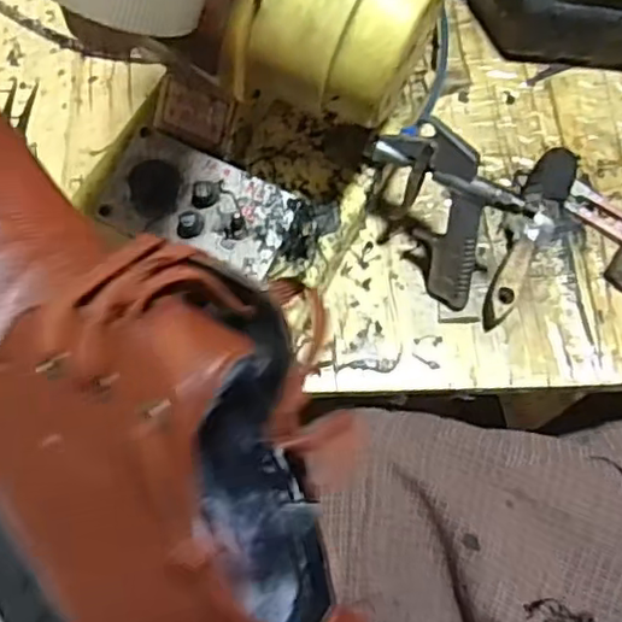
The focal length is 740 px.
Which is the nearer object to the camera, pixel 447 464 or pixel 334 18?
pixel 334 18

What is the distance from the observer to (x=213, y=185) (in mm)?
443

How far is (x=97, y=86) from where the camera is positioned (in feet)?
1.833

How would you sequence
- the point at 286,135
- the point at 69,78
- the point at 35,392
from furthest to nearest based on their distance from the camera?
the point at 69,78 → the point at 286,135 → the point at 35,392

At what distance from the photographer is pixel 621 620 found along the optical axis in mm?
451

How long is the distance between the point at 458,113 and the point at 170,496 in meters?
0.432

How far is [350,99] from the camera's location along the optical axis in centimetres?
37.7

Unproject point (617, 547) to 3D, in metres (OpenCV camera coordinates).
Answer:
(0.180, 0.138, 0.464)

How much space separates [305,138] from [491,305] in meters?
0.166

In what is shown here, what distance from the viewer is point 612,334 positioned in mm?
515

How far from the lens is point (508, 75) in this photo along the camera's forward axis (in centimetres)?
58.4

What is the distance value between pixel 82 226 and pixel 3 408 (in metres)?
0.083

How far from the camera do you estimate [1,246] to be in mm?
275

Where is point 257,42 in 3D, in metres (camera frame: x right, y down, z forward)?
(-0.028, -0.136, 0.365)

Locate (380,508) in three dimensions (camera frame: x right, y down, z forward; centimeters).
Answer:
(4.1, 11.9, 46.8)

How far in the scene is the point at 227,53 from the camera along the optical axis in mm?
367

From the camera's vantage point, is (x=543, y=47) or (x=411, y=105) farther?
(x=543, y=47)

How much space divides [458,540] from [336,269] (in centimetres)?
18.8

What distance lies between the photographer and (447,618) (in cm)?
47.5

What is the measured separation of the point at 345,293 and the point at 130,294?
0.278 meters

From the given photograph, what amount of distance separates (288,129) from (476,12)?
22.0 centimetres

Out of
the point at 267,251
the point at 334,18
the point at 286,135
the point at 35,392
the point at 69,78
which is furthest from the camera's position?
the point at 69,78
